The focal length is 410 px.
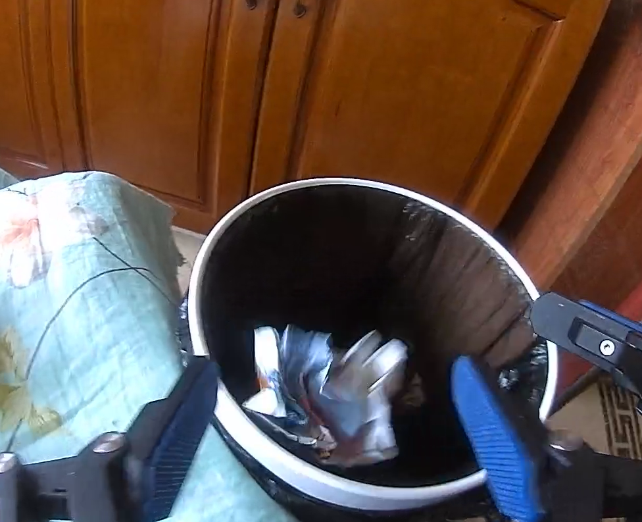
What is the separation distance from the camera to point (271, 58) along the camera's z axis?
0.559 meters

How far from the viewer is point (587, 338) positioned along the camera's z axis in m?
0.126

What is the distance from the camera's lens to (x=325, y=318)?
33.5cm

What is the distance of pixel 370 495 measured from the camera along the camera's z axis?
5.37 inches

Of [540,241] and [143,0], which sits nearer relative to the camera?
[143,0]

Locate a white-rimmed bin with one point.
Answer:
(330,487)

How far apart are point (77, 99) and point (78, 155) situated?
0.134 meters

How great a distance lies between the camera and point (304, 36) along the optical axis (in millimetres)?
527

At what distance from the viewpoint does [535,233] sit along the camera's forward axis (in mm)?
699

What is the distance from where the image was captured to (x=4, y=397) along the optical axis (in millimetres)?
145

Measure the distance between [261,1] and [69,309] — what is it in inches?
19.62

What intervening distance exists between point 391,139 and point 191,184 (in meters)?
0.383

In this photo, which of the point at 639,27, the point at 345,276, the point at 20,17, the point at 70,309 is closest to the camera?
the point at 70,309

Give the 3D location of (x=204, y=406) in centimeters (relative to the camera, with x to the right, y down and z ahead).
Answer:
(-3.0, 3.8, 10.0)

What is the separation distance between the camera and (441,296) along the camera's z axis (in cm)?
29.6

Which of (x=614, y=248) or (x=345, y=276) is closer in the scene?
(x=345, y=276)

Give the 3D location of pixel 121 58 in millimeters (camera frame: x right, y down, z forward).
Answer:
(-348, -346, 591)

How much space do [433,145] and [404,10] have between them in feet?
0.720

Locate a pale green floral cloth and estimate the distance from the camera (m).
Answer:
(79, 330), 0.179 m
